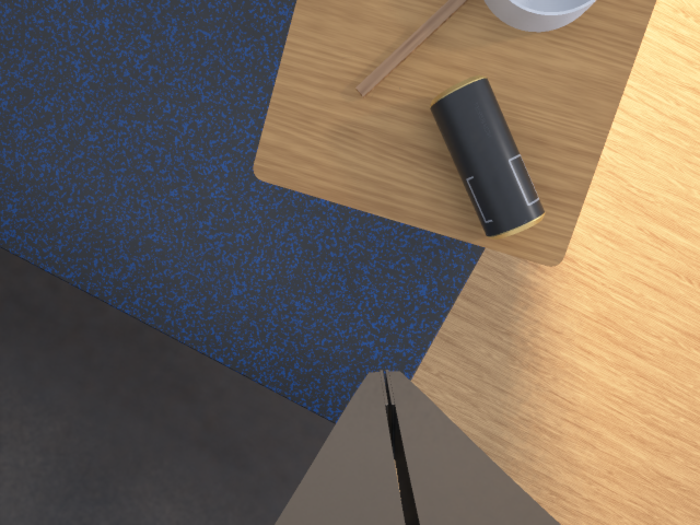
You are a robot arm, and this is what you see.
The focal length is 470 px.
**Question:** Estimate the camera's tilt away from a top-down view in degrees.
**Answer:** around 8°

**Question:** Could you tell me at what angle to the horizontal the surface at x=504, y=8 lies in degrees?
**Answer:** around 90°

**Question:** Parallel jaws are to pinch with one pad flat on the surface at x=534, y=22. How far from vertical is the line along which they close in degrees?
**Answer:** around 90°

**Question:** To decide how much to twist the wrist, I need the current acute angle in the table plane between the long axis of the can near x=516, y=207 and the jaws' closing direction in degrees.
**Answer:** around 67°

